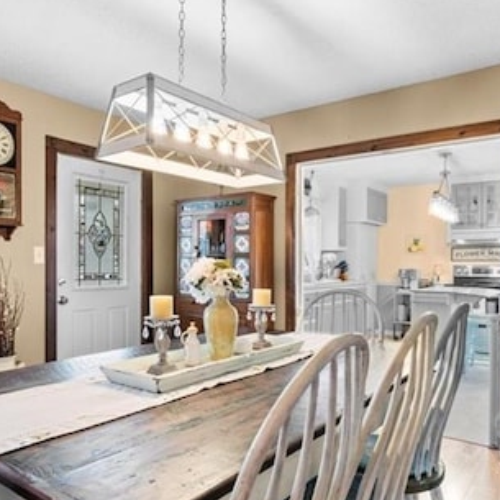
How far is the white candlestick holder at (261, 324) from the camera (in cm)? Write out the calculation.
Edge pixels: (260, 305), (260, 349)
Actual size ≈ 20.1 cm
Apparent size = 349 - 305 = 44 px
Focal length ≈ 490 px
Depth = focal length * actual size / apparent size = 490 * 20.1 / 44 = 223.8 cm
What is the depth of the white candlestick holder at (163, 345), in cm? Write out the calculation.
Edge pixels: (161, 318), (161, 374)
Actual size ≈ 20.0 cm
Apparent size = 374 - 318 = 56 px
Depth = focal length * actual size / apparent size = 490 * 20.0 / 56 = 175.0 cm
